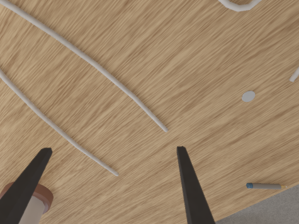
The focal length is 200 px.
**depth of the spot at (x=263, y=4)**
21.4 cm from the camera.

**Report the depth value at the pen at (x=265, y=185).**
Close to 39.6 cm.

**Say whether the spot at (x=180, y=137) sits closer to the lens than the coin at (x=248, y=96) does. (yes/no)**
no

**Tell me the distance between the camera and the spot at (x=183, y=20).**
Approximately 22.0 cm.

